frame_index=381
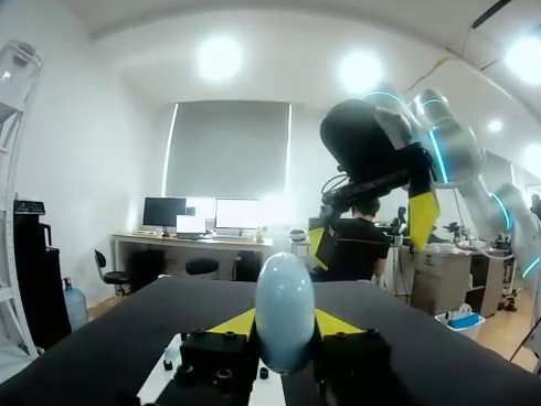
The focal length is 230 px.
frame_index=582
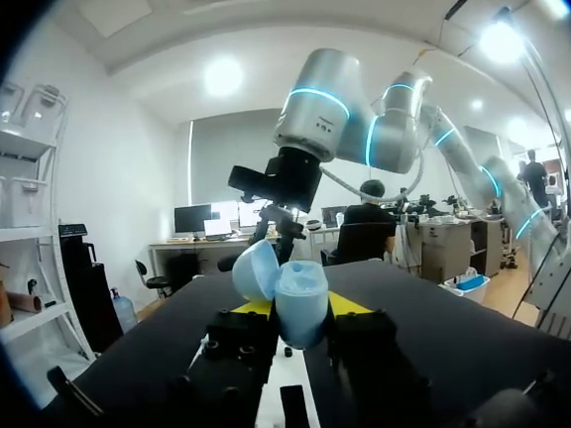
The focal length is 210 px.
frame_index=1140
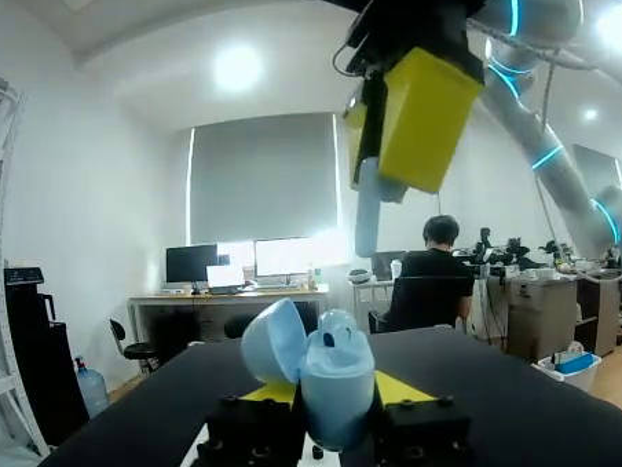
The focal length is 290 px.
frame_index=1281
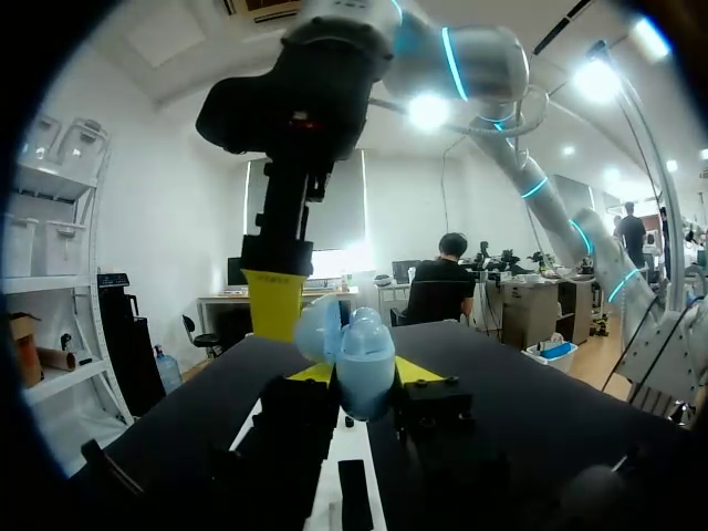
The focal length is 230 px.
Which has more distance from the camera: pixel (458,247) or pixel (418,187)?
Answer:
My answer is pixel (418,187).
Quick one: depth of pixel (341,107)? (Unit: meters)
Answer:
0.10 m or so.
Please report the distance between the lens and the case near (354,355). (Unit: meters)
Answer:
Roughly 0.08 m.
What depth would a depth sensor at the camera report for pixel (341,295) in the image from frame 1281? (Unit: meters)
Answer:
Depth: 2.04 m.
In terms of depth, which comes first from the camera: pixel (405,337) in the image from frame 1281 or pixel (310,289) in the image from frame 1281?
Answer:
That would be pixel (405,337) in the image from frame 1281.
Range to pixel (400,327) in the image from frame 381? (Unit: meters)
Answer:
Around 0.34 m.
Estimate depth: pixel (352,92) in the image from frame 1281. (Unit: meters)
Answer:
About 0.10 m from the camera.
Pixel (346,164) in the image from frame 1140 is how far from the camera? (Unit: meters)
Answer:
Somewhere near 2.77 m.
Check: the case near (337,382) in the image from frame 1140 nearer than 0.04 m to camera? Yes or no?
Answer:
No
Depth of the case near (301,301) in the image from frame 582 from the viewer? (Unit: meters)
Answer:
About 0.09 m from the camera.
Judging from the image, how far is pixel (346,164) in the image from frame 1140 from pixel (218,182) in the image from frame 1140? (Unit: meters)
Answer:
That's roughly 1.27 m.
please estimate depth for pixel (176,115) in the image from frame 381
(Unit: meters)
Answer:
Its depth is about 2.77 m.
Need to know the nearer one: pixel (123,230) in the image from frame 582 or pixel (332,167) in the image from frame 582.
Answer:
pixel (123,230) in the image from frame 582
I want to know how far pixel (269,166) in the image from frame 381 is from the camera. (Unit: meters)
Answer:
2.72 m or so.
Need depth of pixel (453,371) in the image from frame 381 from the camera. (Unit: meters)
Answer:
Maybe 0.17 m.
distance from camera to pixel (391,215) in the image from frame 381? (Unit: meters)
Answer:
Around 2.59 m.
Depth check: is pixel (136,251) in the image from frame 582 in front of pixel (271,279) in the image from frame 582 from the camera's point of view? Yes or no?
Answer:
No
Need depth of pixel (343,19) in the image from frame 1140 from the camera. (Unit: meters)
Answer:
1.58 m or so.
